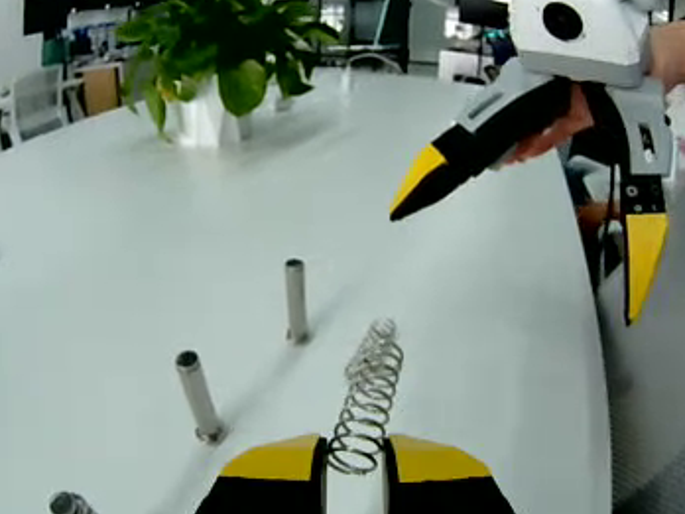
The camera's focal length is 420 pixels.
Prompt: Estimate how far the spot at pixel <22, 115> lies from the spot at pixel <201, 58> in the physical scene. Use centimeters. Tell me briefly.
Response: My estimate is 271.1 cm.

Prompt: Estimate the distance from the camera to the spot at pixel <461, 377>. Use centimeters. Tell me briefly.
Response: The depth is 24.4 cm.

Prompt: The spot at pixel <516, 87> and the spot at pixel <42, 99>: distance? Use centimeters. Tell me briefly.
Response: 323.3 cm

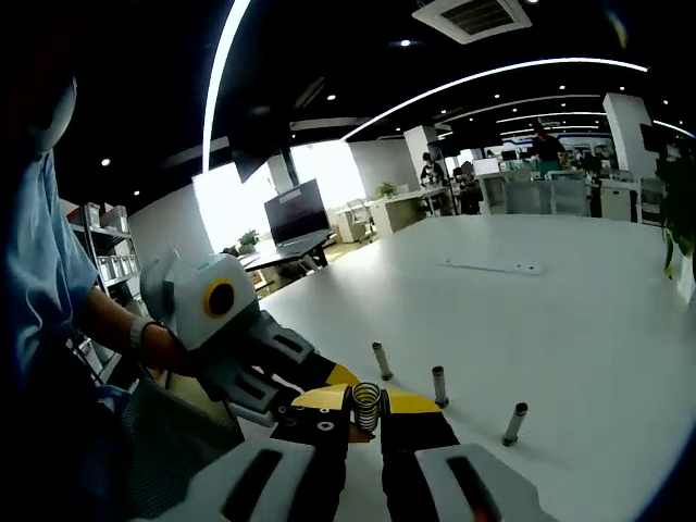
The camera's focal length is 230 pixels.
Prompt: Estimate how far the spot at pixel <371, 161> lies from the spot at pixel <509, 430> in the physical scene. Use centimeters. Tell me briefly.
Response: My estimate is 563.7 cm.

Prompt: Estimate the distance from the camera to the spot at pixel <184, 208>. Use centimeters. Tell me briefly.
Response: The depth is 317.0 cm.

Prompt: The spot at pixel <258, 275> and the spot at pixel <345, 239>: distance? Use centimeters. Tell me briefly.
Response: 192.4 cm

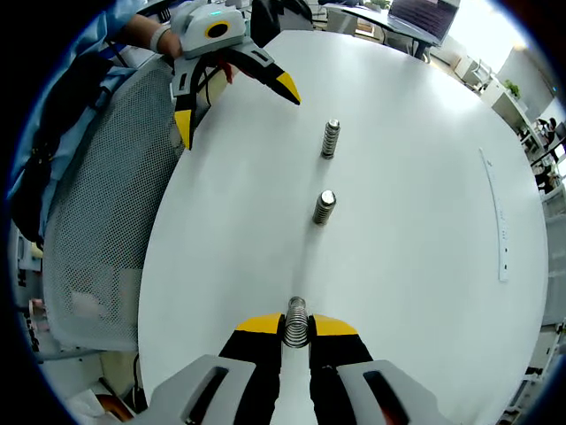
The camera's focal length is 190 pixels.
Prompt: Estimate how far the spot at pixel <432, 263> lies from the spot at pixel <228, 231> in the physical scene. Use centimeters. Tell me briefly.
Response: My estimate is 25.1 cm.

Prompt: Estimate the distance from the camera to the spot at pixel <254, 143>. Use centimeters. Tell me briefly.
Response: The depth is 23.2 cm.

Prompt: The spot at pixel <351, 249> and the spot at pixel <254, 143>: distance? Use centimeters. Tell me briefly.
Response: 18.2 cm

